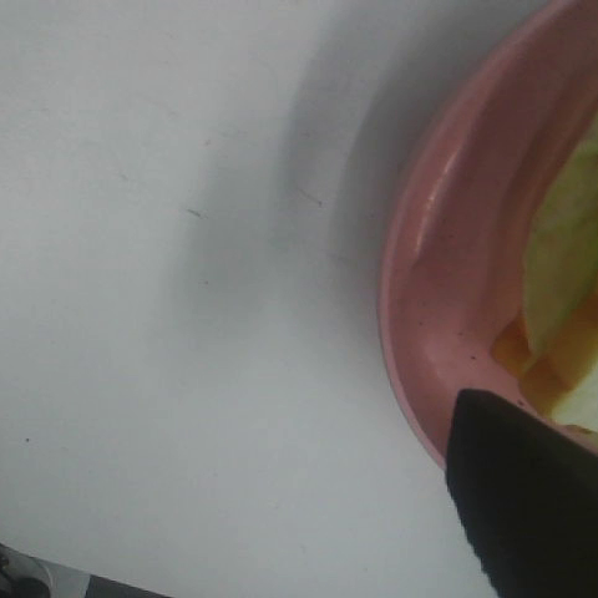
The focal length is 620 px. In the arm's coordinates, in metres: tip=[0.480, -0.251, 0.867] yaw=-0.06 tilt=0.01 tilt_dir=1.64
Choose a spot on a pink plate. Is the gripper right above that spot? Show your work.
Pink plate: at (487, 161)
Where the gripper would land: (212, 253)
Error right in the picture ≈ 0.093 m
Error up in the picture ≈ 0.035 m
Picture right, in the arm's axes = (cos(yaw), sin(yaw)) = (cos(-0.06), sin(-0.06)) = (0.998, -0.060)
Picture up, in the arm's axes = (-sin(yaw), cos(yaw)) = (0.060, 0.998)
Move = error right × picture right + error up × picture up = 0.093 × (0.998, -0.060) + 0.035 × (0.060, 0.998) = (0.095, 0.029) m
New position = tip + move = (0.480, -0.251) + (0.095, 0.029) = (0.575, -0.222) m
Distance to move = √(0.095² + 0.029²) = 0.099 m
Lined up (within 0.02 m)? 0.099 ≥ 0.02, so no
